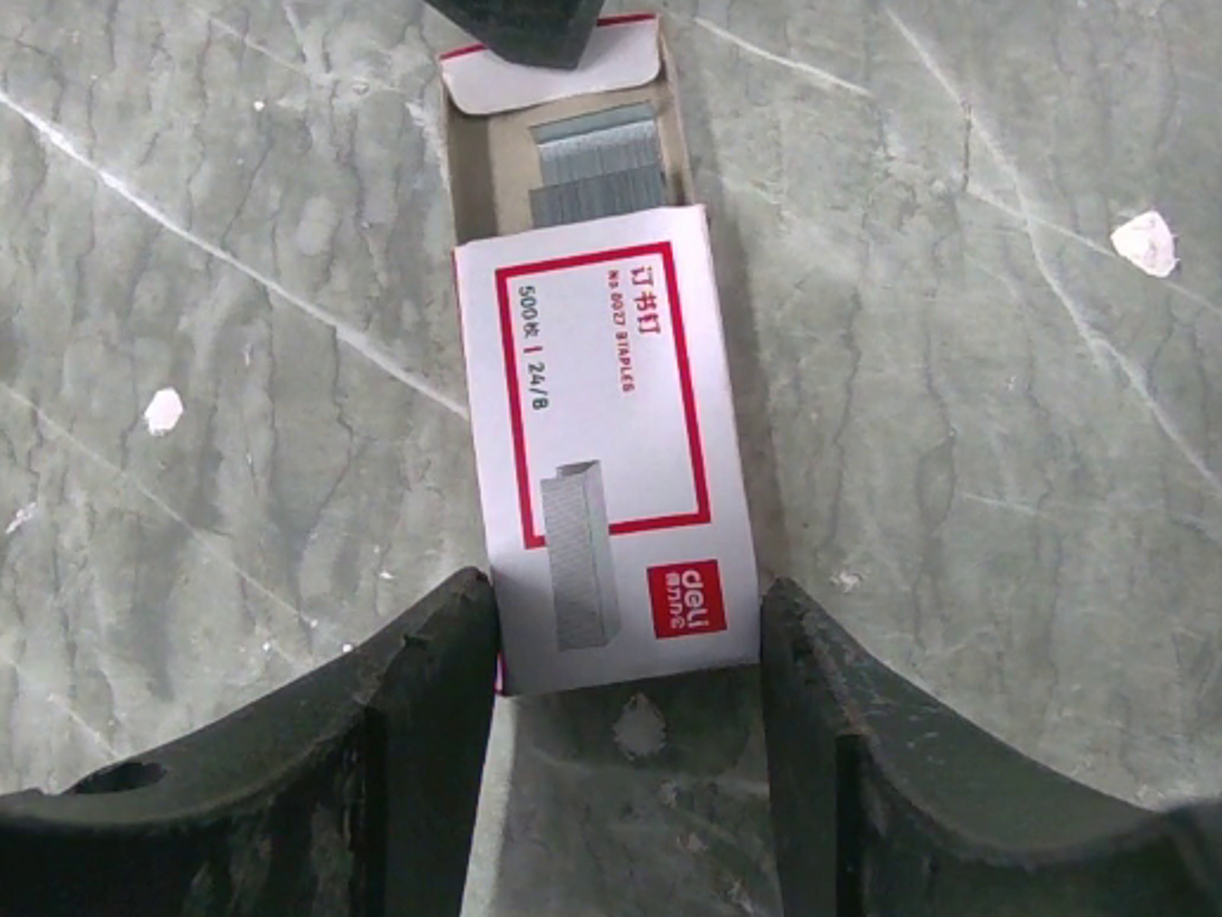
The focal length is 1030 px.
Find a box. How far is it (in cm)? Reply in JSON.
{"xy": [607, 377], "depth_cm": 15.0}
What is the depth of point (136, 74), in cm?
18.0
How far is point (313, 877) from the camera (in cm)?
7.4
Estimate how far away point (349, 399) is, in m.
0.166
